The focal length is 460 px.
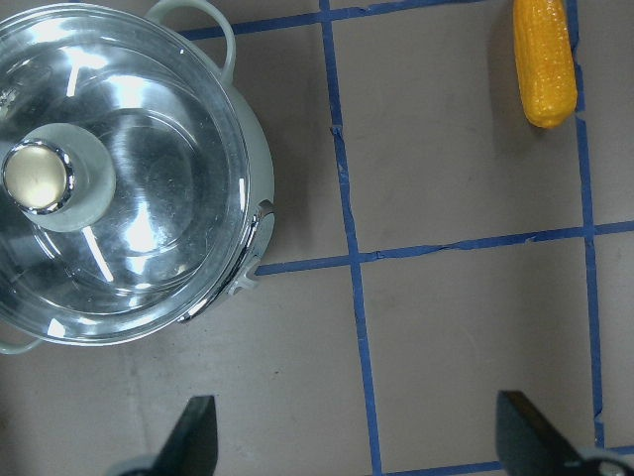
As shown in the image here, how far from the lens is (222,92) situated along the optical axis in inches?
12.38

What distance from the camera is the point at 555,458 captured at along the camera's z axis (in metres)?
0.11

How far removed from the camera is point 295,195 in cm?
45.6

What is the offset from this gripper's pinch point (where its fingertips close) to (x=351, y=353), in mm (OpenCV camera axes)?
(18, 62, 313)

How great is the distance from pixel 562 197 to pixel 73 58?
1.475 ft

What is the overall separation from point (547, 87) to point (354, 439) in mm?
392

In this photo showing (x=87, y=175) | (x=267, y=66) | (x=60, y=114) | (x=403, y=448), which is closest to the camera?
(x=87, y=175)

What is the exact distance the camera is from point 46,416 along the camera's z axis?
19.18 inches

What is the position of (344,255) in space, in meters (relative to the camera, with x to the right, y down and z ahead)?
(0.021, 0.021, 0.462)

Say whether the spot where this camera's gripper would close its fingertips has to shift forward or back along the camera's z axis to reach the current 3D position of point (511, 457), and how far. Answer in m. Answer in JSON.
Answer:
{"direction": "back", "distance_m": 0.026}

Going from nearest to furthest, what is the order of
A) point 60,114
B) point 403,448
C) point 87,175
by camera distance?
point 87,175 < point 60,114 < point 403,448

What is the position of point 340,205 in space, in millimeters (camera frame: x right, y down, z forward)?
(17, -29, 457)

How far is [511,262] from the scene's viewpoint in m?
0.46

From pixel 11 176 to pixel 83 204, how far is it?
0.138ft

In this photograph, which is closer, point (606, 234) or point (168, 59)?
point (168, 59)

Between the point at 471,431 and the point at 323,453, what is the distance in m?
0.16

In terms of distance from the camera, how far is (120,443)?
48.9 centimetres

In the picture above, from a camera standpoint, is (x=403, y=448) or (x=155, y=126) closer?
(x=155, y=126)

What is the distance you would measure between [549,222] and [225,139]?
12.87 inches

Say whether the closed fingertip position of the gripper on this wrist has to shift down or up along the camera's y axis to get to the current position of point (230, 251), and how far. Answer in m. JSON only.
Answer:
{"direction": "up", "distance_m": 0.048}

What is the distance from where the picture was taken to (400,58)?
1.449 ft

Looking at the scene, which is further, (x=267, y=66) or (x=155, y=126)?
(x=267, y=66)

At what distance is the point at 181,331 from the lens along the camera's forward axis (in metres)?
0.47

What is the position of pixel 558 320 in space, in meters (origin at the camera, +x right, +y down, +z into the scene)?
(0.239, 0.087, 0.465)

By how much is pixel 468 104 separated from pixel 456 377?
0.28m

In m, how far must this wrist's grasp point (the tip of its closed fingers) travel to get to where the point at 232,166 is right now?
0.21

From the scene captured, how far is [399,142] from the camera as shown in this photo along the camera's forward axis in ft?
1.48
